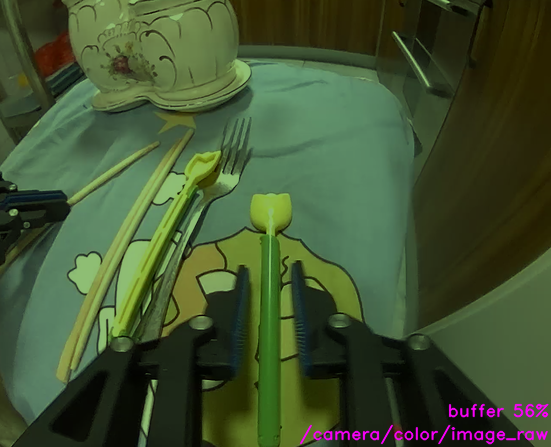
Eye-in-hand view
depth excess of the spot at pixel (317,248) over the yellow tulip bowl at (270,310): 0.024 m
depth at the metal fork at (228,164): 0.175 m
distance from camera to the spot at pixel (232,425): 0.090 m
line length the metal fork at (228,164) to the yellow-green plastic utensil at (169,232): 0.064 m
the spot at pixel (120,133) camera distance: 0.203 m
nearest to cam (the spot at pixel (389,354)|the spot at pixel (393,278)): The spot at pixel (389,354)
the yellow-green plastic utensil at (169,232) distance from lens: 0.140 m
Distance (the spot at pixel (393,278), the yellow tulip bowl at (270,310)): 0.068 m
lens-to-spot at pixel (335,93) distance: 0.222 m
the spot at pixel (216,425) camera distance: 0.090 m
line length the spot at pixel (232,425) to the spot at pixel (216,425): 0.007 m
